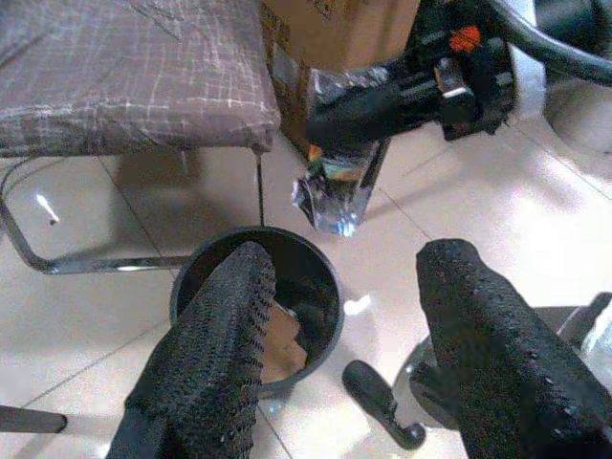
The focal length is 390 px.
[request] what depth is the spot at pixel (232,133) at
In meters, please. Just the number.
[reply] 0.511
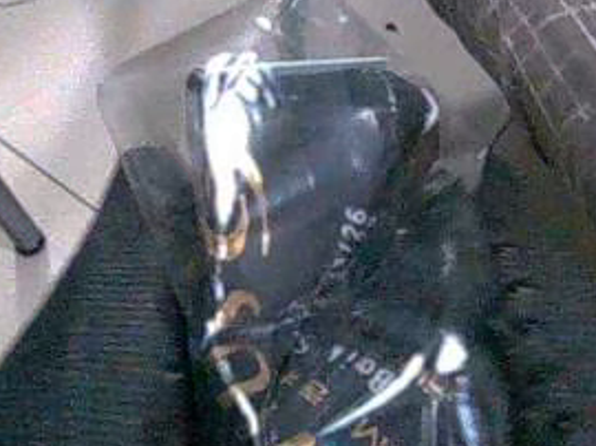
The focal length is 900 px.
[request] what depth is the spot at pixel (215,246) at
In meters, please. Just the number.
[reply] 0.069
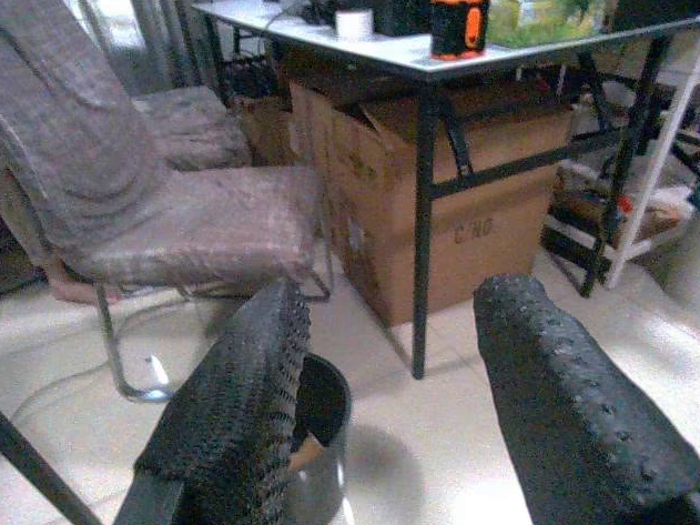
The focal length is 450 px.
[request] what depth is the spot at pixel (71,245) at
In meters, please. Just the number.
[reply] 0.798
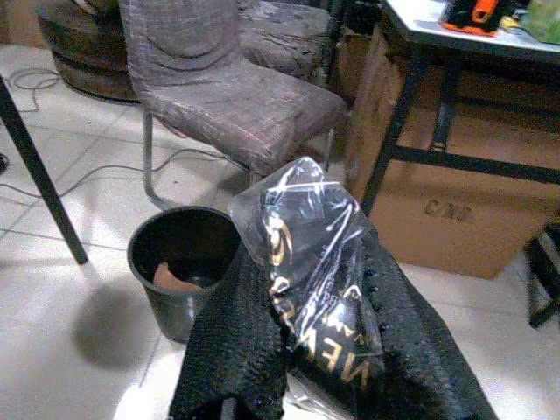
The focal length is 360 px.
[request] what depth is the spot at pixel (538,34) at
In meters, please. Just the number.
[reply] 0.519
